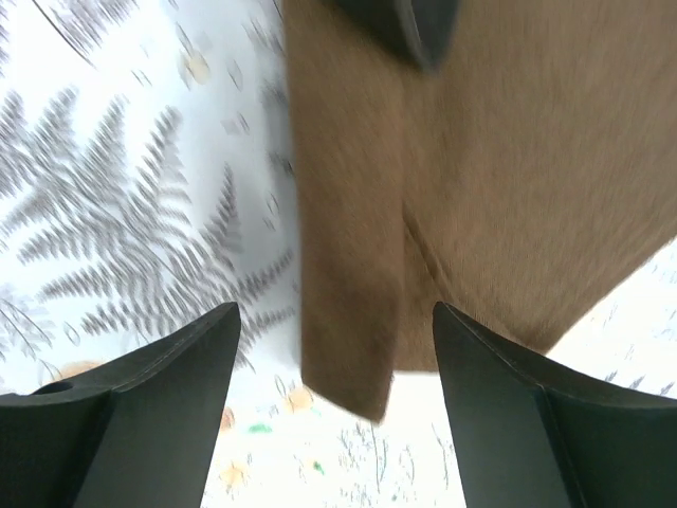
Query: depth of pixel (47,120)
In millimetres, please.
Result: 157 millimetres
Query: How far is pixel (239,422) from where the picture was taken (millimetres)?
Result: 210 millimetres
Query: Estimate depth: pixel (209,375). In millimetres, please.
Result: 117 millimetres
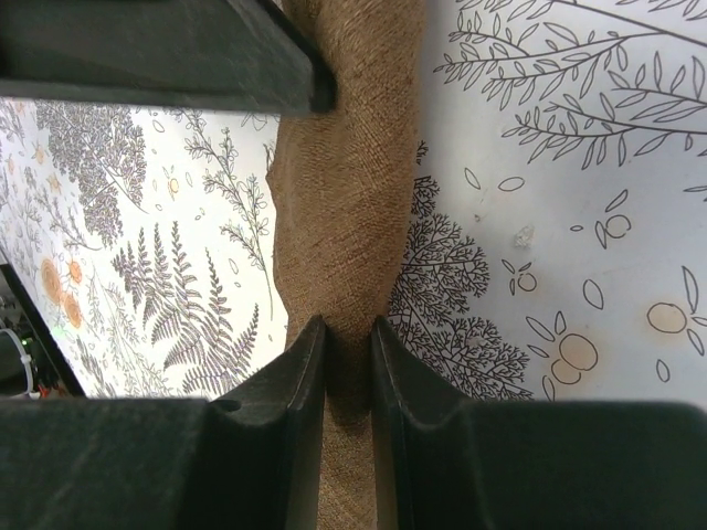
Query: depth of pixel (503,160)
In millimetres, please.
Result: 127 millimetres
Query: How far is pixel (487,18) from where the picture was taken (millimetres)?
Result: 122 millimetres
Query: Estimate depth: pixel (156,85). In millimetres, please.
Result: 97 millimetres
